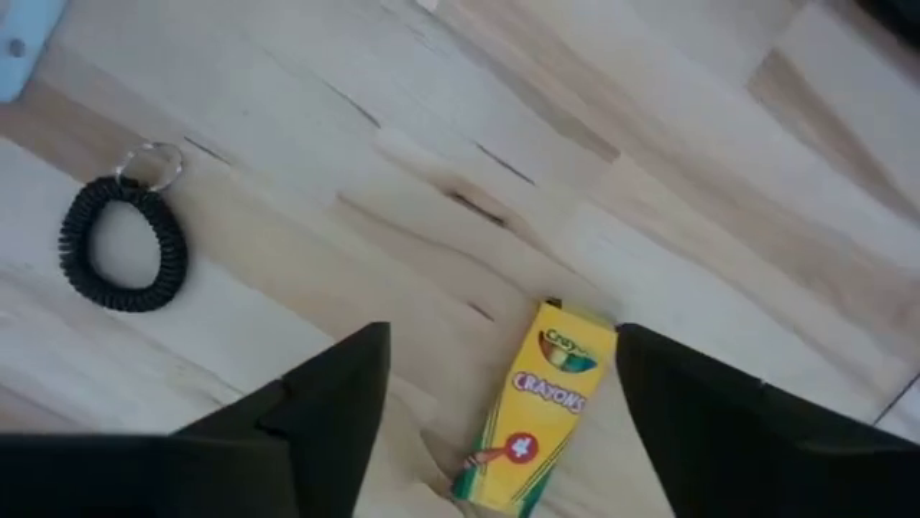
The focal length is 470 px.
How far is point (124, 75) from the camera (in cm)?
17.6
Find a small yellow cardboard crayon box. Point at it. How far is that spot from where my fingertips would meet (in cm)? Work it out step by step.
Where the fingertips would meet: at (507, 342), depth ≈ 10.9 cm
Small yellow cardboard crayon box: at (564, 360), depth ≈ 19.1 cm
Forward = object depth - fingertip depth = 19.1 - 10.9 = 8.2 cm
Right of the fingertips ≈ 3.1 cm
Down from the fingertips ≈ 2.2 cm
Total distance = √(forward² + right² + down²) = √(8.2² + 3.1² + 2.2²) = 9.0 cm
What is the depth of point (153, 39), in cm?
17.3
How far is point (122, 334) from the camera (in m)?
0.197
